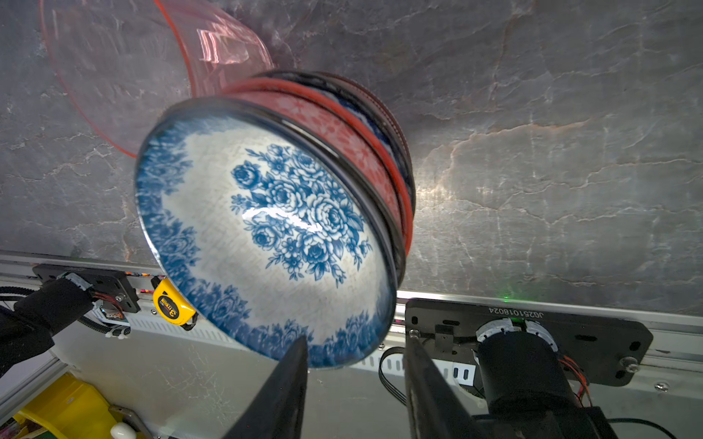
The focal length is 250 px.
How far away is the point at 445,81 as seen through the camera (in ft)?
0.54

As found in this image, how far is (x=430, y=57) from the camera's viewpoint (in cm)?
16.1

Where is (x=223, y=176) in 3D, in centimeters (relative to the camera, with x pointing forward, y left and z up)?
(12.5, 6.7, 1.6)

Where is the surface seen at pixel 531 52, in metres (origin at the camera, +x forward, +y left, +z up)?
(0.148, -0.106, 0.090)

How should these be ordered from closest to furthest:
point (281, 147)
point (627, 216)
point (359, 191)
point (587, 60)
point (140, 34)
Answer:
point (359, 191)
point (281, 147)
point (587, 60)
point (627, 216)
point (140, 34)

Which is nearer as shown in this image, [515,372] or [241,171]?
[241,171]

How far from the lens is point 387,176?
92mm

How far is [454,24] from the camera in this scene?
0.15m

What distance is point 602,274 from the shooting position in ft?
0.64

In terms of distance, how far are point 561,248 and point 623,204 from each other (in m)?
0.05

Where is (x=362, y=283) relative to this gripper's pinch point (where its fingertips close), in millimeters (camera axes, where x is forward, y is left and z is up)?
(31, -5, 16)

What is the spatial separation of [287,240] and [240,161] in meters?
0.05

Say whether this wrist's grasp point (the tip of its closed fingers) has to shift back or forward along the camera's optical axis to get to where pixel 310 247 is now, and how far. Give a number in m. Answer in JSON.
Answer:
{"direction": "forward", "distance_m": 0.052}

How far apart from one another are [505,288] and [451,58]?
183mm

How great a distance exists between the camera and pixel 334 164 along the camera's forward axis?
7.1 centimetres

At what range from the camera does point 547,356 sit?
8.30 inches

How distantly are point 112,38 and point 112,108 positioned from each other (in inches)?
2.42

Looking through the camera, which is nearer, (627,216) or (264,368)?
(627,216)

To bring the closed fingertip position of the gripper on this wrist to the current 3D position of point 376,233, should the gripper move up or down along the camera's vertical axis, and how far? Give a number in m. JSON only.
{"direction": "up", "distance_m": 0.044}

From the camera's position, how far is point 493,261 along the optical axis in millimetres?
212

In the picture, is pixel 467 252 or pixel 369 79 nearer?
pixel 369 79

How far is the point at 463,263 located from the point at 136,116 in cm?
33.4

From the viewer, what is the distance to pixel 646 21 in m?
0.13

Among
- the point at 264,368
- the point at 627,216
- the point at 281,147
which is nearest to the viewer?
the point at 281,147

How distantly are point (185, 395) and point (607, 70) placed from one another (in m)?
0.73

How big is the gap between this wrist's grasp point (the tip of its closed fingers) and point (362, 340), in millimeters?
15

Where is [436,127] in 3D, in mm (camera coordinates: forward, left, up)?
(178, -59, 57)
